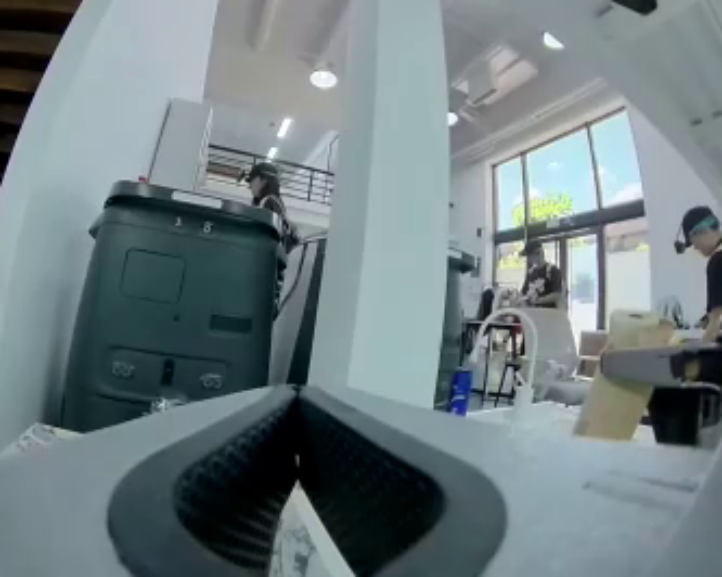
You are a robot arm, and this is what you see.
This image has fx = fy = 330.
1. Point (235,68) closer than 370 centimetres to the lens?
No.
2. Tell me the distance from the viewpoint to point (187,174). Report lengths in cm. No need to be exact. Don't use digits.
One hundred sixty-four centimetres.
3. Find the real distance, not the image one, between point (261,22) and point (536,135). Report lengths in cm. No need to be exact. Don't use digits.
Five hundred sixty-four centimetres.
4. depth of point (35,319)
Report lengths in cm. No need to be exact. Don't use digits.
Sixty-four centimetres.
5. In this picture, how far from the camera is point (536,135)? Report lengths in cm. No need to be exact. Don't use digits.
Five hundred sixty-eight centimetres.
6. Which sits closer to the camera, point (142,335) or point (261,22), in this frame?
Point (142,335).
